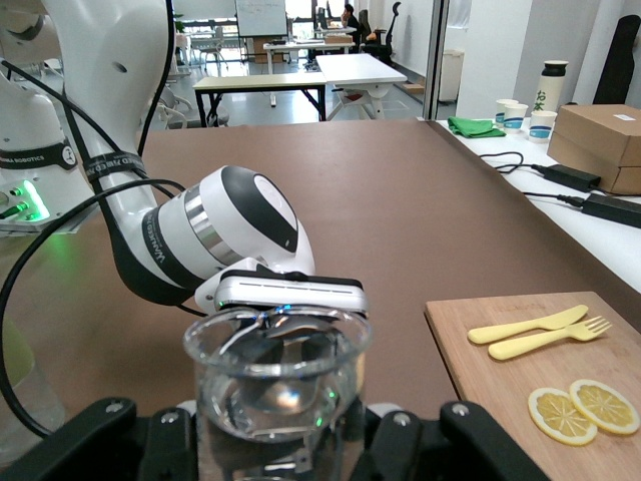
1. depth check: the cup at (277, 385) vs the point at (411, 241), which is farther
point at (411, 241)
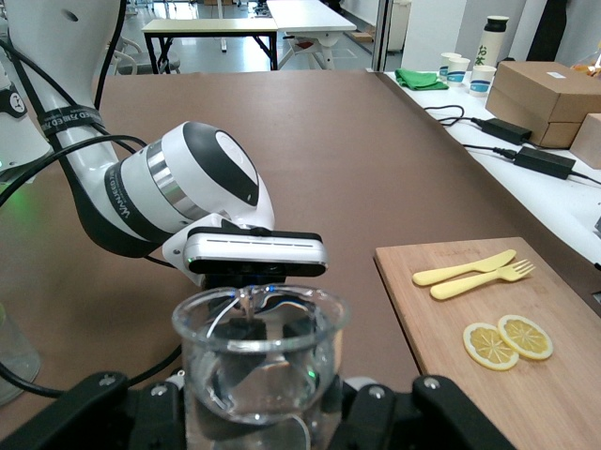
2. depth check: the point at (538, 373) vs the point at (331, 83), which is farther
point at (331, 83)
